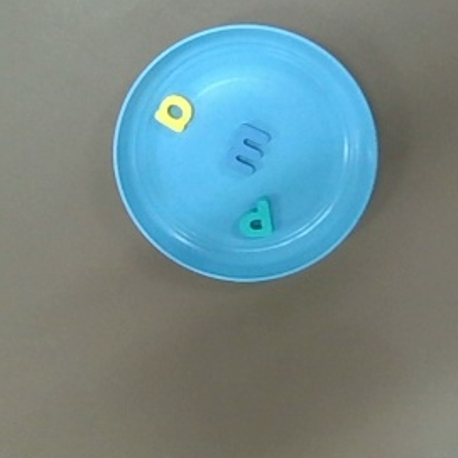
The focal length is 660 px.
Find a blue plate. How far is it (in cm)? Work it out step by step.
Location: (247, 136)
Edge pixels: (114, 153), (376, 153)
Apparent span = 376 − 114 = 262 px
True span ≈ 19.7 cm
Depth = focal length × true span / apparent span = 660 × 19.7 / 262 = 49.6 cm
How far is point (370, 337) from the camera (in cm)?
57.5
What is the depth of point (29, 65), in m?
0.485
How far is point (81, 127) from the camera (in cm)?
50.3
